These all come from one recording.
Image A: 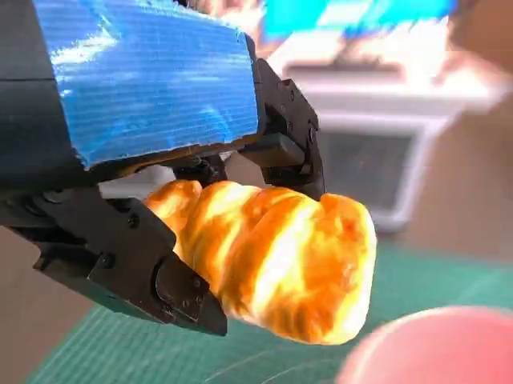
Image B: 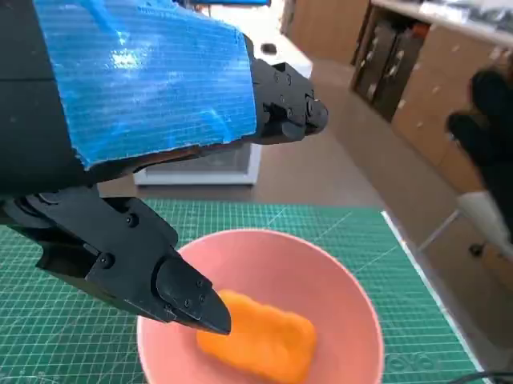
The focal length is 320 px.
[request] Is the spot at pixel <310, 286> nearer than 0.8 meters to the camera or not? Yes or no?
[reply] yes
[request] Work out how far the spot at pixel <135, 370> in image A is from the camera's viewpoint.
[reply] In camera coordinates, the spot at pixel <135, 370> in image A has a depth of 0.258 meters.
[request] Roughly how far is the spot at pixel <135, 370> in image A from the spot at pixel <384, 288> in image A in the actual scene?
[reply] The vector from the spot at pixel <135, 370> in image A to the spot at pixel <384, 288> in image A has a length of 0.245 meters.
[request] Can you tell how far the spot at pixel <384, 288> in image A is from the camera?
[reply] Relative to the camera, the spot at pixel <384, 288> in image A sits at a depth of 0.321 meters.
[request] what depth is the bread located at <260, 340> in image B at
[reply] From the lens, the bread located at <260, 340> in image B is about 0.260 meters away.
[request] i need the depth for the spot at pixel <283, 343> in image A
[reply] As far as I can tell, the spot at pixel <283, 343> in image A is 0.274 meters from the camera.
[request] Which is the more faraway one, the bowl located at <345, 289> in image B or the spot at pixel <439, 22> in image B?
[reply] Of the bowl located at <345, 289> in image B and the spot at pixel <439, 22> in image B, the one with the larger depth is the spot at pixel <439, 22> in image B.
